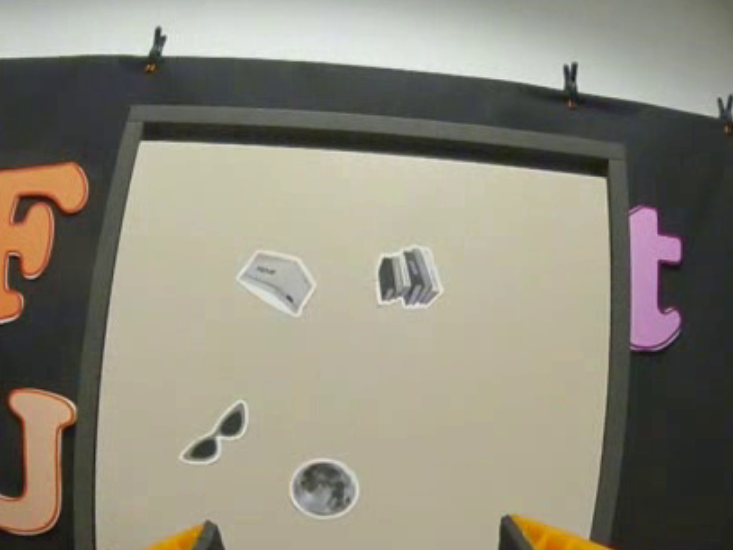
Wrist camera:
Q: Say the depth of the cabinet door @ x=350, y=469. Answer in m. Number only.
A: 0.369
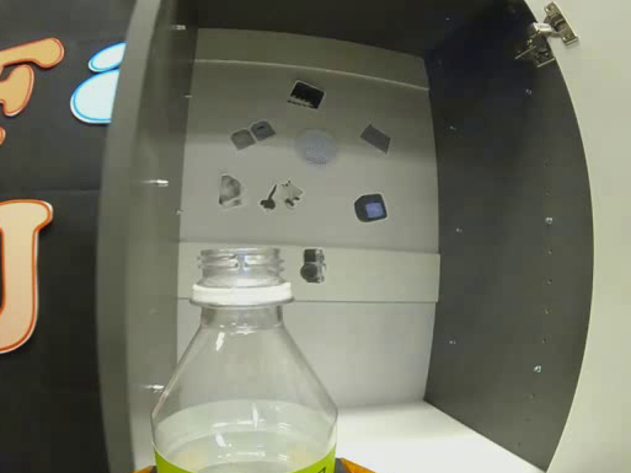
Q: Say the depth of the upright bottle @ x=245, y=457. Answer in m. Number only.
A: 0.090
